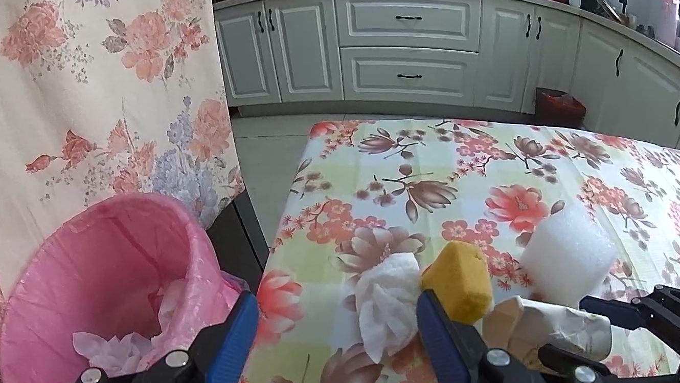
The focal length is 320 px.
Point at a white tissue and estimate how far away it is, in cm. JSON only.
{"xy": [386, 294], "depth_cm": 20.4}
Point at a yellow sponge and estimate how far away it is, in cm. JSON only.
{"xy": [457, 275], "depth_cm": 18.0}
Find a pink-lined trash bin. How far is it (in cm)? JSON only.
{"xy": [102, 275], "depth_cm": 28.9}
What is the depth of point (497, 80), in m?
1.428
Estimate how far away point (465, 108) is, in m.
1.595
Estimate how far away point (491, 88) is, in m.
1.473
